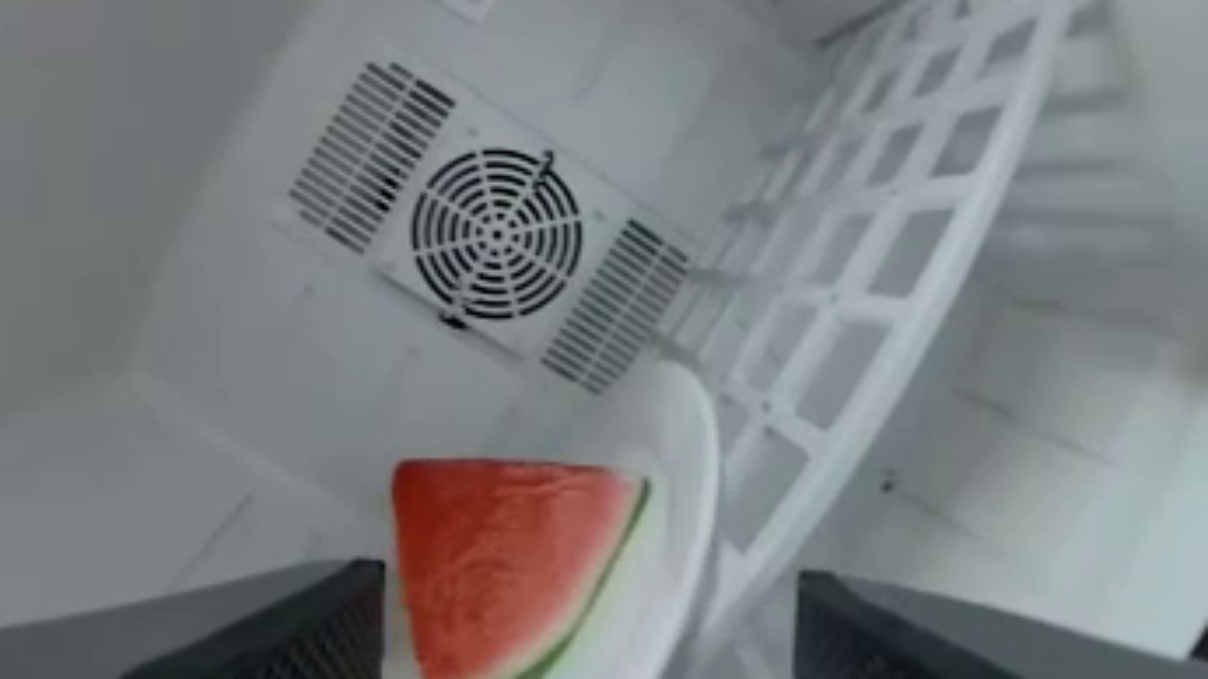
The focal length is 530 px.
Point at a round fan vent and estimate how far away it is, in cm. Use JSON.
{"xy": [498, 215], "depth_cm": 24.9}
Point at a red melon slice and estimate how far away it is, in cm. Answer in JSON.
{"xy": [505, 547], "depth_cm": 14.8}
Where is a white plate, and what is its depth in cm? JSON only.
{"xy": [653, 582], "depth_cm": 12.7}
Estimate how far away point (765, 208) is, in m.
0.219
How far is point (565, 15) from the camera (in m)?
0.243
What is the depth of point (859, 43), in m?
0.210
